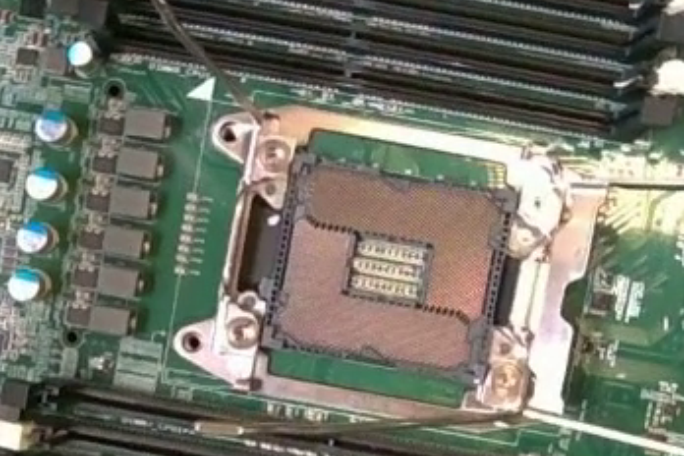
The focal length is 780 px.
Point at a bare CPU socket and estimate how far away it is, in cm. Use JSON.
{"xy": [396, 276], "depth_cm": 20.5}
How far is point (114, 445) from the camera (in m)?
0.205
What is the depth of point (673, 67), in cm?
18.5
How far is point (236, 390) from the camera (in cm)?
20.6
